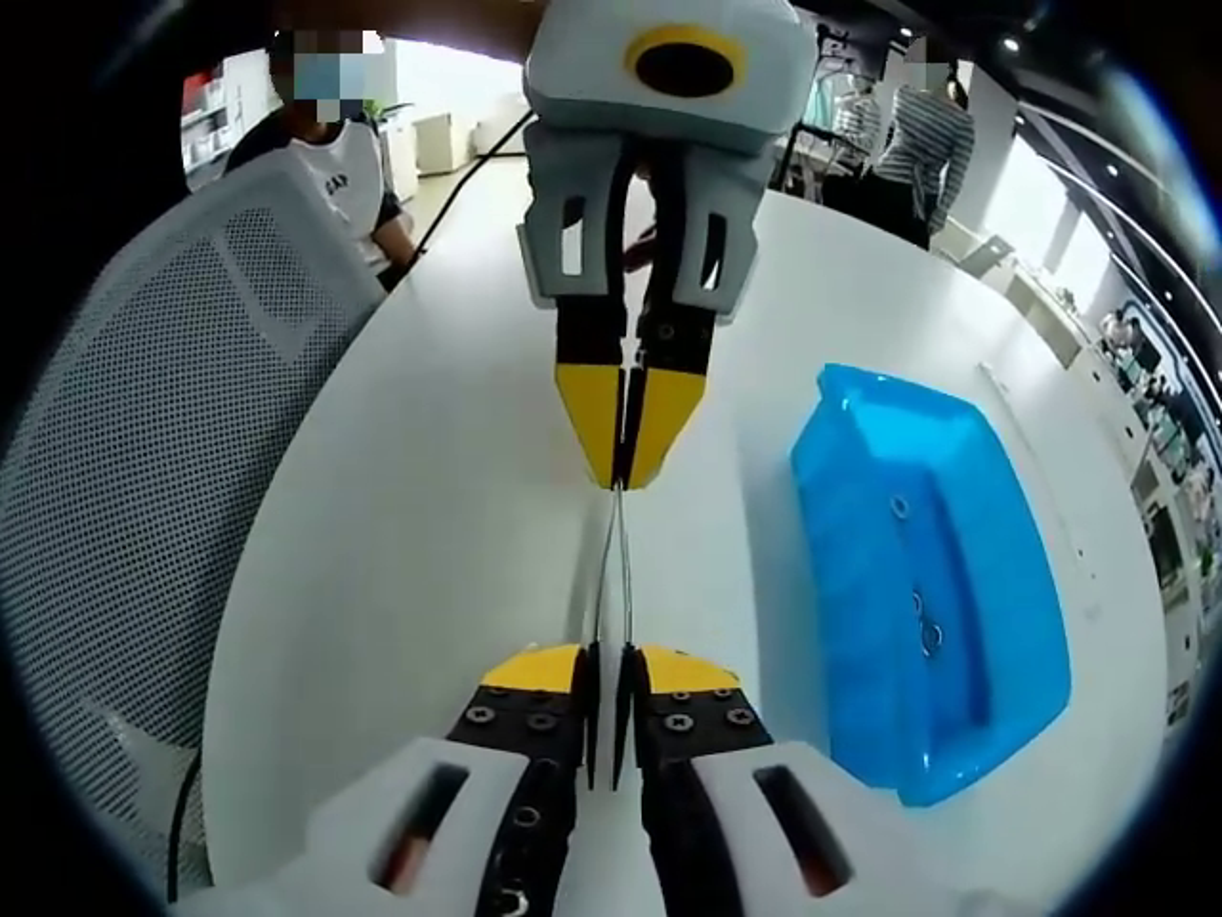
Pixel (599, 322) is 69 millimeters above the tabletop.
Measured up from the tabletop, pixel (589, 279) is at 80 millimeters.
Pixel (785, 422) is 0 millimeters above the tabletop.
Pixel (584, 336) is 65 millimeters above the tabletop.
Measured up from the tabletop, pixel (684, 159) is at 118 millimeters.
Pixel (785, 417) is 0 millimeters above the tabletop.
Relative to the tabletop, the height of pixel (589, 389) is 51 millimeters.
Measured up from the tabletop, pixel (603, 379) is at 54 millimeters.
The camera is 140 millimeters above the tabletop.
